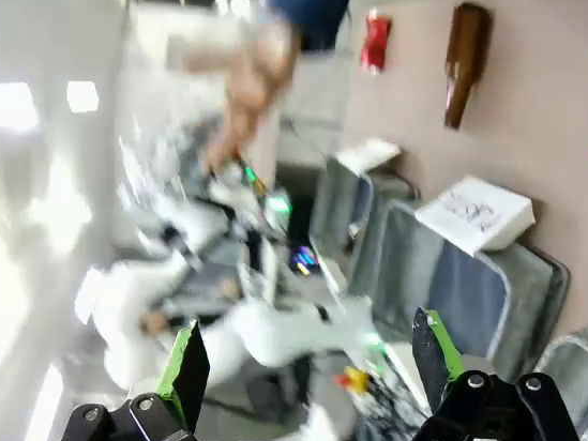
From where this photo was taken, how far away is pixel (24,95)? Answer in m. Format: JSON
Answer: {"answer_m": 2.36}
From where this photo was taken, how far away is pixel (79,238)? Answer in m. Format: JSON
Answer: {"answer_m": 3.80}
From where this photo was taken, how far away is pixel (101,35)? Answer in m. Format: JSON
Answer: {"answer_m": 3.98}
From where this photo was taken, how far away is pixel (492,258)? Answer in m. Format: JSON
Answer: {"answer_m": 0.37}
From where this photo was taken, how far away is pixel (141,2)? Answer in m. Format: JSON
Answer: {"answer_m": 4.76}
